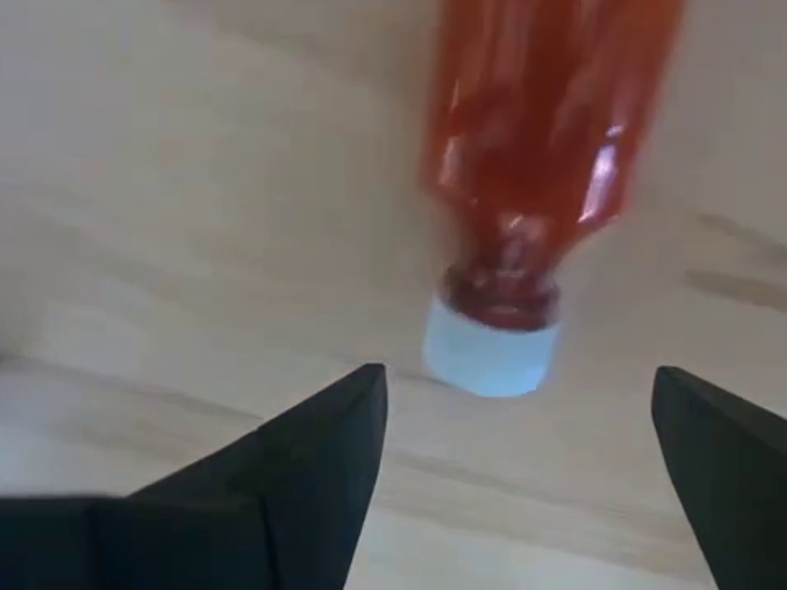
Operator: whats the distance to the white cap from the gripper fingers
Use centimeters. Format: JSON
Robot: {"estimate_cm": 0.9}
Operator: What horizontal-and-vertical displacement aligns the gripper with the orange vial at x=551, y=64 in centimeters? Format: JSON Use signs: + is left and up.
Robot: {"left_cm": -0.3, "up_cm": 6.1}
